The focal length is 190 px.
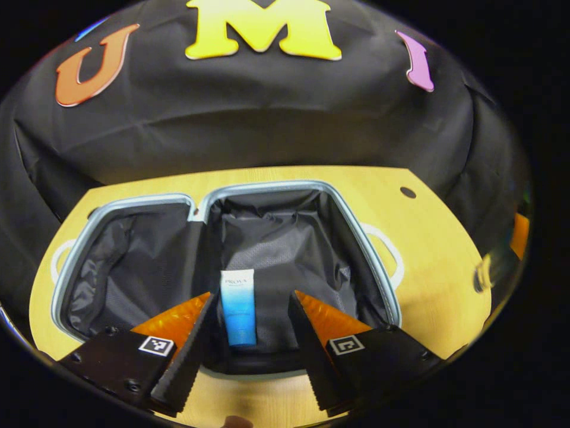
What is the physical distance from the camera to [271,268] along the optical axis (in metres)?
0.253

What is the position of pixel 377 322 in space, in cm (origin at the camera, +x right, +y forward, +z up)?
(11.7, 16.9, -14.2)

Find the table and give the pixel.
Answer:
(435, 285)

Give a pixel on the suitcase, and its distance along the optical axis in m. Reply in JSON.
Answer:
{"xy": [227, 238], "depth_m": 0.284}

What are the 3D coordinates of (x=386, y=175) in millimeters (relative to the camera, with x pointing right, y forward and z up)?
(327, 528, 138)

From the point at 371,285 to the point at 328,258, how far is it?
0.278ft

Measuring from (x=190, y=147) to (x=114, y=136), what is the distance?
0.721ft

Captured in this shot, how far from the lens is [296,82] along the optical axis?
1.034 ft

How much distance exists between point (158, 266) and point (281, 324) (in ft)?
0.584

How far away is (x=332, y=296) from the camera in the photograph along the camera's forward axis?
224 mm

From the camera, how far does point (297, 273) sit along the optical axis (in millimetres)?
251

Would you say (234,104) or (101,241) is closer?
(101,241)

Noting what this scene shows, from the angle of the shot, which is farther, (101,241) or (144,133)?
(144,133)

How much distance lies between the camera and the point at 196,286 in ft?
0.557

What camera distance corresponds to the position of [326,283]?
0.787 feet

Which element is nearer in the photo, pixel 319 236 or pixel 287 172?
pixel 319 236

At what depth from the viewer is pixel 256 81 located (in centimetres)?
29.7

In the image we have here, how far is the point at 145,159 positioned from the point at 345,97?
529 mm

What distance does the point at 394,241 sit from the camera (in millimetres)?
337

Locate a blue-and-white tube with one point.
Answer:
(238, 306)
